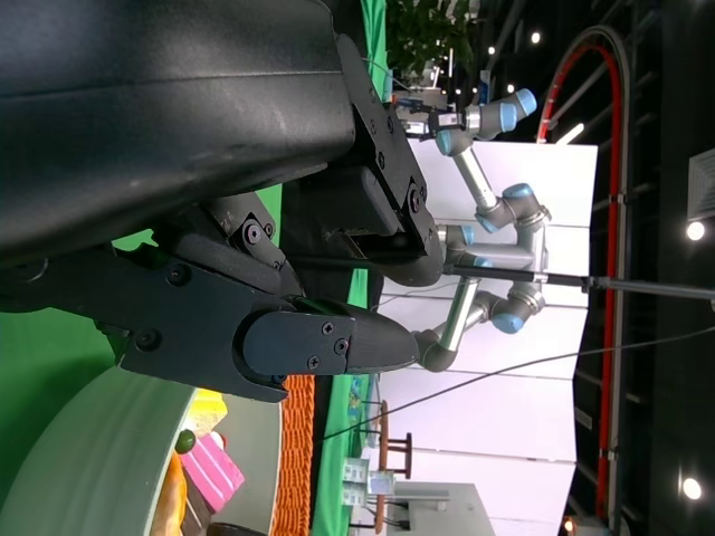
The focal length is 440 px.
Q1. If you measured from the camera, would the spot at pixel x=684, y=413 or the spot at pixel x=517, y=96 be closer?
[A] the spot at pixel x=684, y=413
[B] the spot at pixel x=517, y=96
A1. B

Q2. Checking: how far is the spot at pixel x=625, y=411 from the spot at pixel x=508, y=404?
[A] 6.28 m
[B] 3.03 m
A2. B

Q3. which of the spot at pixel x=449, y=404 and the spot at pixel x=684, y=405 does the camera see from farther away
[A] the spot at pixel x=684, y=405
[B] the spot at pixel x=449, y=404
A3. A

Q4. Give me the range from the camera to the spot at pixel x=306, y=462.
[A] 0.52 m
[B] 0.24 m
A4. A

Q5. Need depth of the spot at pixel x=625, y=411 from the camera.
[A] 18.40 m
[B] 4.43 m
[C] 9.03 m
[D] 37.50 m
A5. B

